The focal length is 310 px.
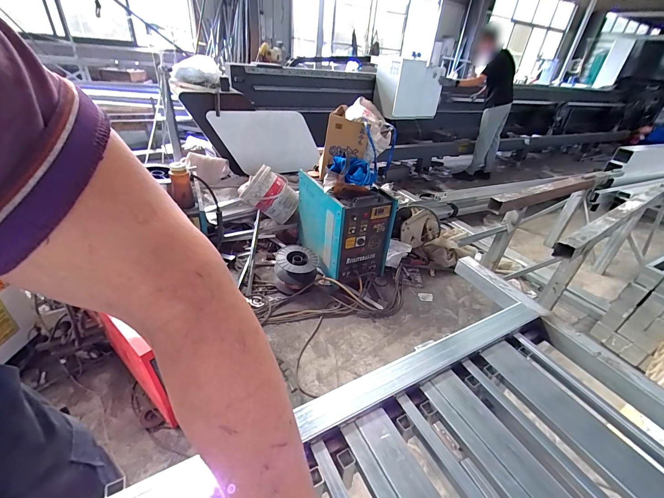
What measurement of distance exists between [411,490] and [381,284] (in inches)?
66.44

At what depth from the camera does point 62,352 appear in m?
1.33

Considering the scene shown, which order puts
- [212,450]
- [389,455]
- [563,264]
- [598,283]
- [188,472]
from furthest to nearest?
[598,283] → [563,264] → [389,455] → [188,472] → [212,450]

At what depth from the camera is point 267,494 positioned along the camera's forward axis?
230 millimetres

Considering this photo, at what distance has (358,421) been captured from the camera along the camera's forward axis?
484 millimetres

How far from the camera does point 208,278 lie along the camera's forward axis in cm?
21.1

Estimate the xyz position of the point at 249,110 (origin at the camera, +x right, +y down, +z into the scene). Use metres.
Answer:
(-0.616, -1.041, 2.317)

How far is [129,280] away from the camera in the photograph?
0.19 metres

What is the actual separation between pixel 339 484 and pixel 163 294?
37.8 cm

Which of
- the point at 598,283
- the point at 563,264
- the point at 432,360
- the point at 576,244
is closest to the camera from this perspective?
the point at 432,360

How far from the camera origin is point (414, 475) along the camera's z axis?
1.400 feet

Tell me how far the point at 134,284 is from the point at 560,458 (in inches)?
24.36

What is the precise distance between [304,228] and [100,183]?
2.04 m

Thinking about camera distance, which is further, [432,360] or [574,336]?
[574,336]

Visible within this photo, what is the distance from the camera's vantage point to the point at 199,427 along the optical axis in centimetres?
21.4

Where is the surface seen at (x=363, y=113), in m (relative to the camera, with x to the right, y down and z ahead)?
(0.186, -0.787, 1.786)

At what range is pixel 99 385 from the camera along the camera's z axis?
1291 mm

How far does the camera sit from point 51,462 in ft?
1.52

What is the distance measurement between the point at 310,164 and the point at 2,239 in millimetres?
2587

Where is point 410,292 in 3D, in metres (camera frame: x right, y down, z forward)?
(0.519, 0.287, 2.038)

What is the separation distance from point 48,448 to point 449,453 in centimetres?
60.1

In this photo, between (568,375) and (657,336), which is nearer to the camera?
(568,375)

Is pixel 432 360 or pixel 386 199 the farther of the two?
pixel 386 199
